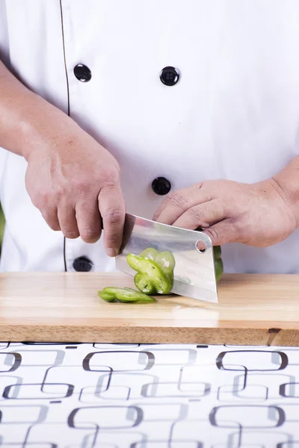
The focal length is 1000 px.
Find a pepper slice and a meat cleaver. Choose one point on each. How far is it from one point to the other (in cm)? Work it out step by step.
Pepper slice: at (124, 295), depth: about 125.4 cm
Meat cleaver: at (182, 252), depth: about 126.1 cm
Difference across the image: about 9.0 cm
Depth difference = 126.1 - 125.4 = 0.7 cm
Straight-line distance = sqrt(difference across the image^2 + depth difference^2) = sqrt(9.0^2 + 0.7^2) = 9.0 cm
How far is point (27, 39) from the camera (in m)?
1.374
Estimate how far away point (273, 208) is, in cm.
131.3
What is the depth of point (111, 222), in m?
1.260
